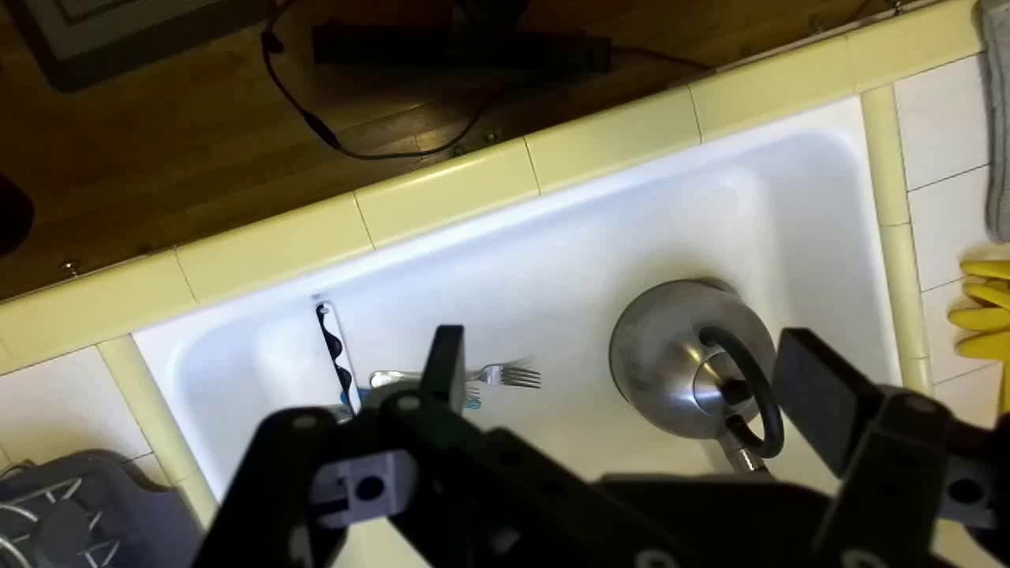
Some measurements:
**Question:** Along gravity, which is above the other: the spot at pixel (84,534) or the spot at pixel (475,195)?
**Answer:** The spot at pixel (84,534) is higher.

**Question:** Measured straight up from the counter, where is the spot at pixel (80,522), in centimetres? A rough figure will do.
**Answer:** It's 6 centimeters up.

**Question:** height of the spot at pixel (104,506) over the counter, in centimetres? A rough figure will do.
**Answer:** It's 5 centimeters up.

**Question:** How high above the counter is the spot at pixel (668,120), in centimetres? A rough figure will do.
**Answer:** Its height is 0 centimeters.

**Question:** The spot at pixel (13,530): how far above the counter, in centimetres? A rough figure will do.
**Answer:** Its height is 7 centimeters.

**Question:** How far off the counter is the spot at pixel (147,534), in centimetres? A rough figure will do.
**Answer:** It's 3 centimeters up.

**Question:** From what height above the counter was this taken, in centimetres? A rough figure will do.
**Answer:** It's 52 centimeters up.

